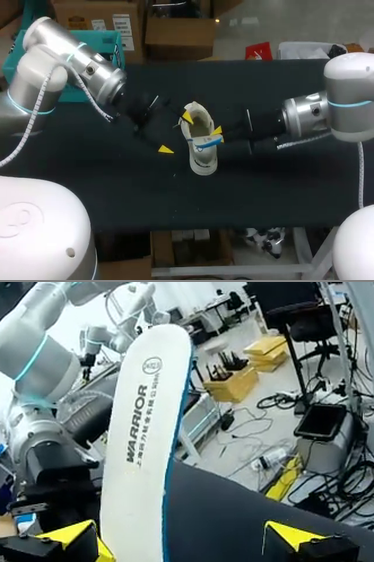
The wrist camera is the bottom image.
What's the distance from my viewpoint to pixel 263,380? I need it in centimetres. Roughly 240.6cm
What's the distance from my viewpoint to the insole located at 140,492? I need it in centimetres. Roughly 13.9cm
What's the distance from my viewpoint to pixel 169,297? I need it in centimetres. Roughly 514.8cm
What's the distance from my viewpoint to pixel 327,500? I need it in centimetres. Roughly 86.7cm
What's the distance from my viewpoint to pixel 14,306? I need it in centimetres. Roughly 326.5cm
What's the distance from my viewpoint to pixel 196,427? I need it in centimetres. Roughly 189.0cm
